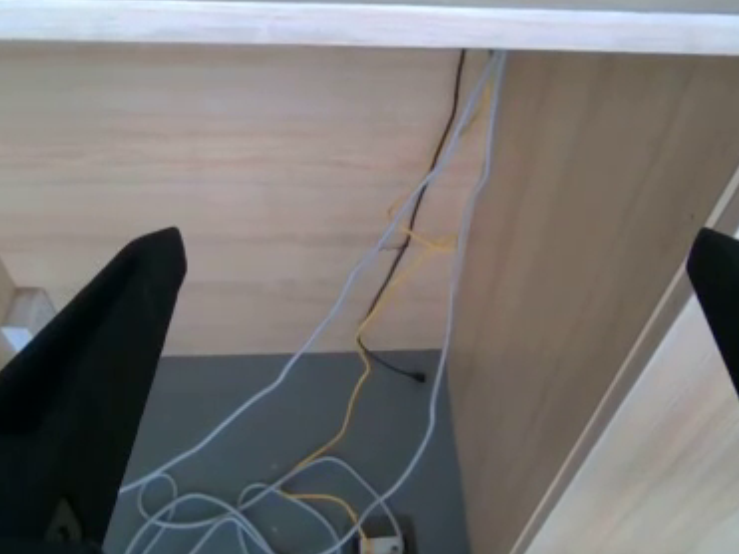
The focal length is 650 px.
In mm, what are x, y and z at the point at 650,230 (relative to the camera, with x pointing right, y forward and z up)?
(193, 446, 32)

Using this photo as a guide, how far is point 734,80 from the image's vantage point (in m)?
0.352

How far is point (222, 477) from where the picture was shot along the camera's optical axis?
1.111 m

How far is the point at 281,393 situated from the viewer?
3.934ft

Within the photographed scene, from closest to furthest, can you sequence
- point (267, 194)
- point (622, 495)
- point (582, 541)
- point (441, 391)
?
point (622, 495) < point (582, 541) < point (267, 194) < point (441, 391)

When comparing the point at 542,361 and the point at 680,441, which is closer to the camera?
the point at 680,441

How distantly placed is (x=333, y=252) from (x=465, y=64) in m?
0.371

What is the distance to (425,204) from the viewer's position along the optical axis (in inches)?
38.63

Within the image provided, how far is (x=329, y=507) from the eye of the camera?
1.081 metres

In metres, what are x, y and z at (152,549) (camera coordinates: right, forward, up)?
(-0.337, 1.052, -0.426)

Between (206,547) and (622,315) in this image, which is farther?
(206,547)

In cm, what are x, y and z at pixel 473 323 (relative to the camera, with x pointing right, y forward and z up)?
(16.1, 100.5, -7.2)

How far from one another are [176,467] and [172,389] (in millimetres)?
147

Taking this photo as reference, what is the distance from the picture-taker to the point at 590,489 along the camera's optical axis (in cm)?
61.8

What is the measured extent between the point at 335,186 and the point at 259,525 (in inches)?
21.70

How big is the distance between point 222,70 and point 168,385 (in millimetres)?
625

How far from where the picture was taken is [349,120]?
88.3 centimetres

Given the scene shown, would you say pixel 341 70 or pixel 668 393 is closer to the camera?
pixel 668 393

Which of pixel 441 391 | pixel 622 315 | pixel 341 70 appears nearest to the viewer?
pixel 622 315

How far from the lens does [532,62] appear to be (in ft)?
2.310

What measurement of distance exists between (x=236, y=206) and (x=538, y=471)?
1.865 feet

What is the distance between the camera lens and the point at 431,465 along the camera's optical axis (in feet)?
3.677

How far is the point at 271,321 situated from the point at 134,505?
1.214 ft
